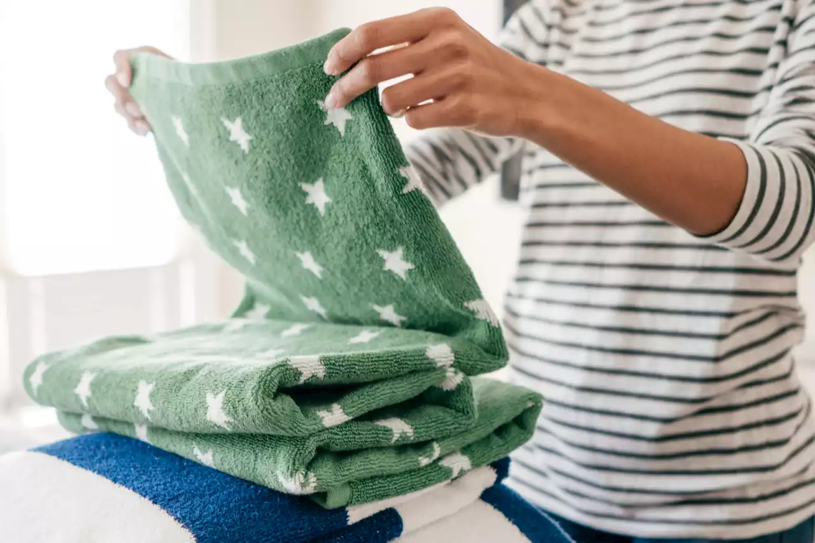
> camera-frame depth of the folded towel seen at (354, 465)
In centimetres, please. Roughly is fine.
Estimated at 89 cm.
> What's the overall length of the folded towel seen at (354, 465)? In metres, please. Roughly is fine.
Roughly 0.38 m at its longest.
